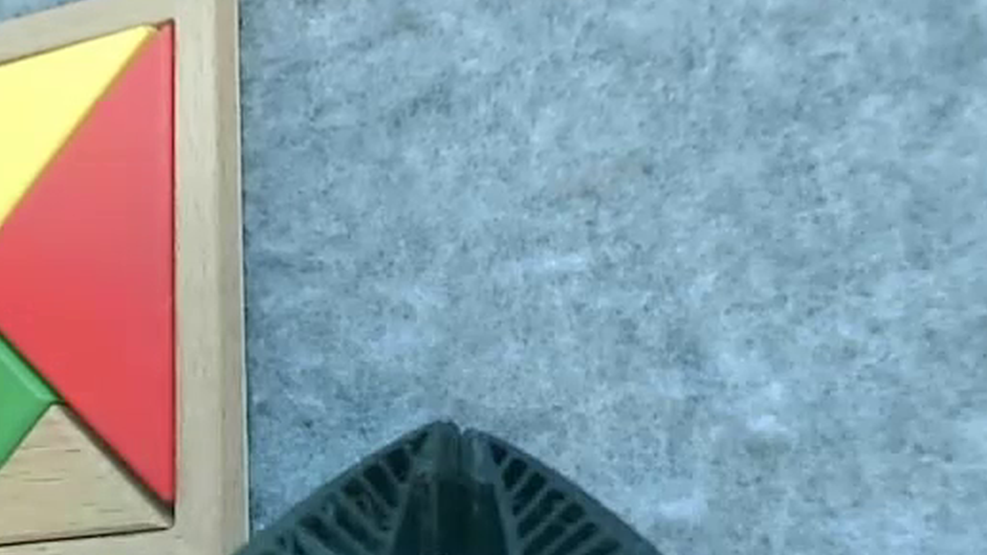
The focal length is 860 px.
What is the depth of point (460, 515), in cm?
11.9
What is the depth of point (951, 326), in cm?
13.6
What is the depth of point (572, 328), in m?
0.150
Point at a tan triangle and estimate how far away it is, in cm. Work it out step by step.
Location: (58, 490)
Endpoints: (43, 417), (55, 539)
Size in the image = √((55 - 43)² + (539 - 417)²) = 123 px
Real size ≈ 2.2 cm
Depth = focal length × real size / size in the image = 860 × 2.2 / 123 = 15.4 cm
